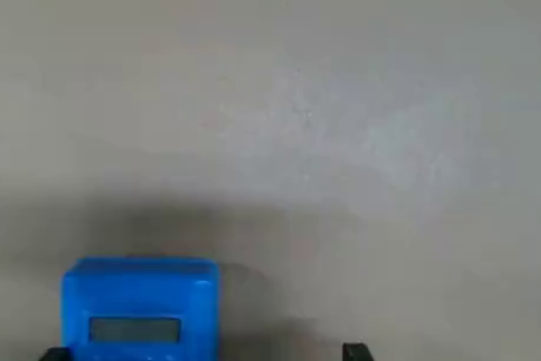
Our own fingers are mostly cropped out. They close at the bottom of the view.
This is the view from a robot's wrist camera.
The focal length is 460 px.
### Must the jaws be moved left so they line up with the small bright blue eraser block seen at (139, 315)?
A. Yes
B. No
A

